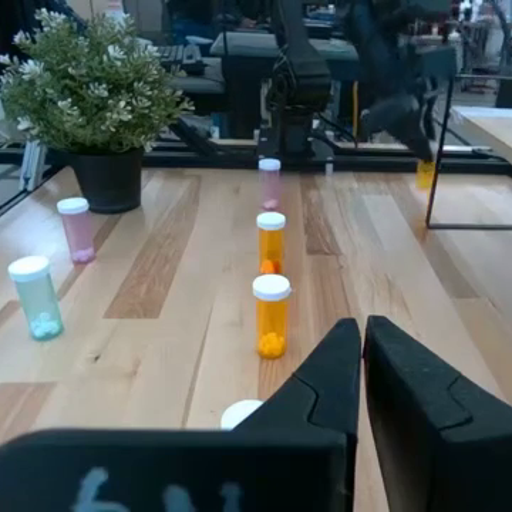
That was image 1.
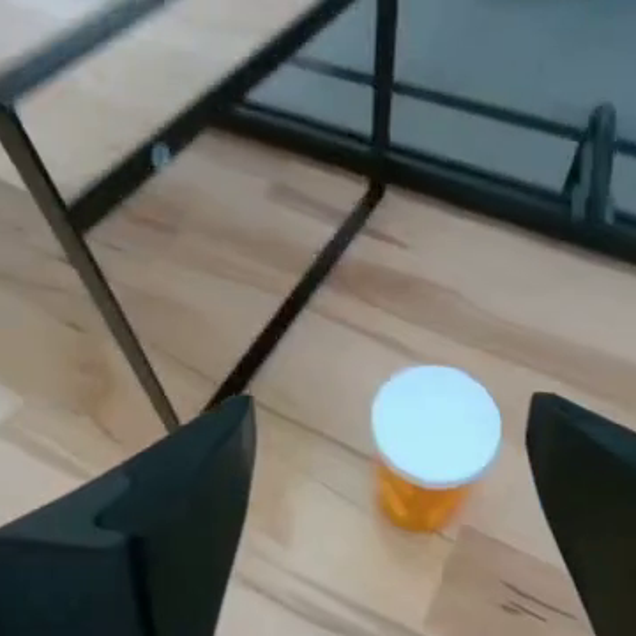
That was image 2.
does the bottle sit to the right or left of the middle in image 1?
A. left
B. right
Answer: A. left
